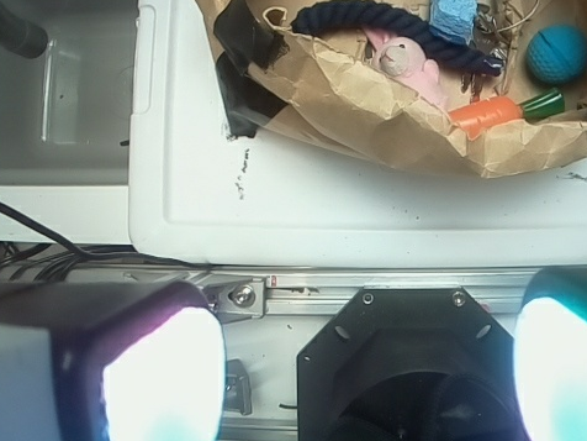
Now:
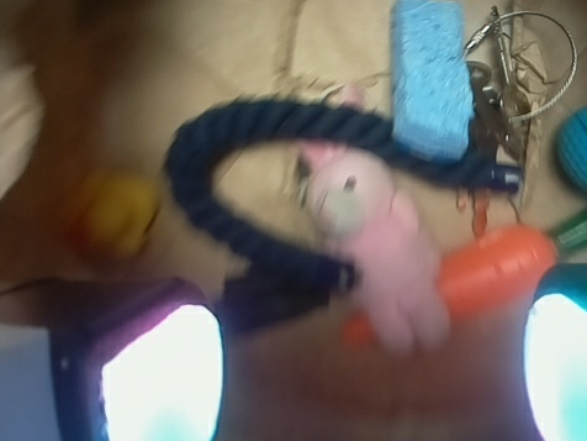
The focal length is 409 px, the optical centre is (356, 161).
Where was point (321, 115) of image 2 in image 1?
[386, 10]
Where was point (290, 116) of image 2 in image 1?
[368, 9]
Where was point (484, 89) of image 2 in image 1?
[485, 15]
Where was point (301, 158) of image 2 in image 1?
[369, 41]
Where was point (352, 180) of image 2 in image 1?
[402, 45]
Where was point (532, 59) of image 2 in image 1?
[515, 5]
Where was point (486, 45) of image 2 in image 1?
out of view
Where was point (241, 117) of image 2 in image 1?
[338, 8]
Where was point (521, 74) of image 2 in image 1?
[508, 13]
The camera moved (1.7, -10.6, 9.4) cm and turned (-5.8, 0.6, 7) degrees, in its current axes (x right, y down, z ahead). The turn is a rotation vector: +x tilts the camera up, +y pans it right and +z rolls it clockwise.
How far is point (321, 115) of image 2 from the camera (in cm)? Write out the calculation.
Same point in image 1: (386, 10)
Lens distortion: small
With the camera's turn undone = (386, 10) rotated by (5.8, -0.6, -7) degrees = (361, -41)
Disparity in y = -41 - 115 = -156 px
Pixels from centre = -41 - 161 = -202 px
Depth = (focal length * move down - pixels from centre * move ahead) / disparity = (409 * (-10.6) - (-202) * 9.4) / (-156) = (-4335.4 - (-1898.8)) / (-156) = -2436.6 / (-156) = 15.6 cm
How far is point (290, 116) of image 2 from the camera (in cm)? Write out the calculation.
Same point in image 1: (368, 9)
Lens distortion: small
With the camera's turn undone = (368, 9) rotated by (5.8, -0.6, -7) degrees = (342, -40)
Disparity in y = -40 - 116 = -156 px
Pixels from centre = -40 - 161 = -201 px
Depth = (focal length * move down - pixels from centre * move ahead) / disparity = (409 * (-10.6) - (-201) * 9.4) / (-156) = (-4335.4 - (-1889.4)) / (-156) = -2446 / (-156) = 15.7 cm
